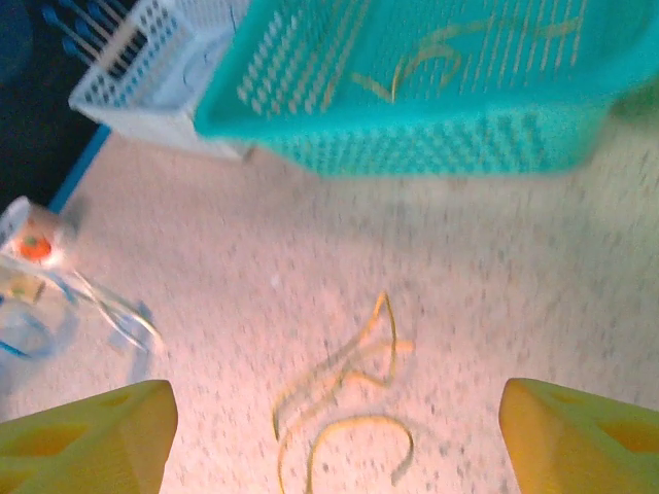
Query: Does the gap between the lens and the teal basket at pixel <443, 154> exceed 10 cm? True or false?
Result: True.
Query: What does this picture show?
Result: A gripper's view of a pale speckled surface with yellow strands lying on it, plastic baskets behind them, and some clutter at the left.
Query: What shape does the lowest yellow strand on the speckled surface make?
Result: It curves over in an arch, like a hook.
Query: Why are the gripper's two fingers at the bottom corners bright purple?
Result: They aren't purple; they're yellowish.
